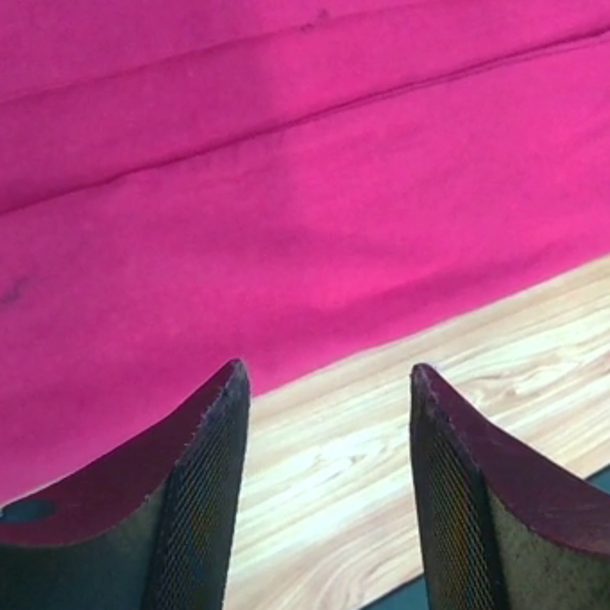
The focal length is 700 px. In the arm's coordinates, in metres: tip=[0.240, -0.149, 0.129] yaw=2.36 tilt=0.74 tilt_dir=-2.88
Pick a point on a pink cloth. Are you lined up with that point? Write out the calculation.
Pink cloth: pixel (108, 126)
Where the gripper would land if lowered straight down: (193, 274)
Offset right in the image ≈ -0.026 m
Offset up in the image ≈ 0.053 m
Image right, in the arm's axes = (cos(yaw), sin(yaw)) = (cos(2.36), sin(2.36)) = (-0.710, 0.704)
Image up, in the arm's axes = (-sin(yaw), cos(yaw)) = (-0.704, -0.710)
Move = offset right × image right + offset up × image up = -0.026 × (-0.710, 0.704) + 0.053 × (-0.704, -0.710) = (-0.019, -0.056) m
Goal = tip + move = (0.240, -0.149) + (-0.019, -0.056) = (0.221, -0.205) m
Distance to move = √((-0.019)² + (-0.056)²) = 0.059 m
Lined up (within 0.02 m)? 0.059 ≥ 0.02, so no
